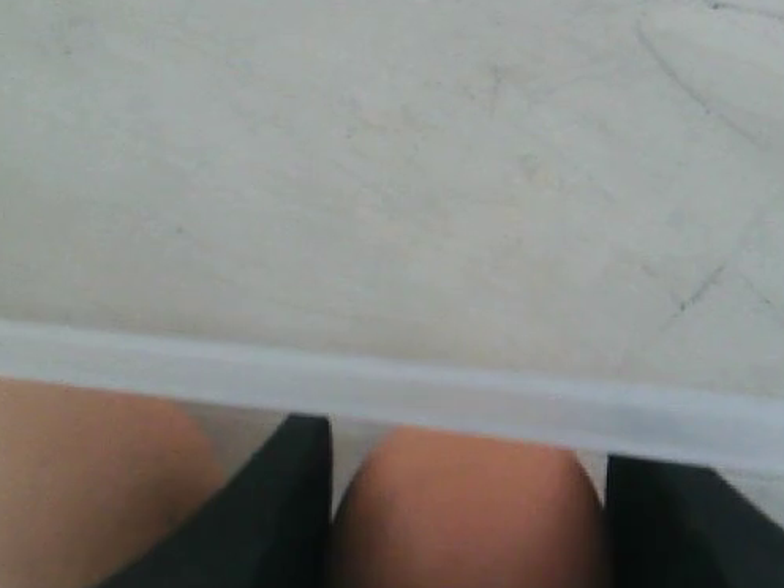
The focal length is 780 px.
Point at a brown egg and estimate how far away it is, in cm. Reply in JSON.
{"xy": [470, 558], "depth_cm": 9.4}
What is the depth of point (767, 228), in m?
0.139
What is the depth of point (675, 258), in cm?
14.1
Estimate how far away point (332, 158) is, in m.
0.153
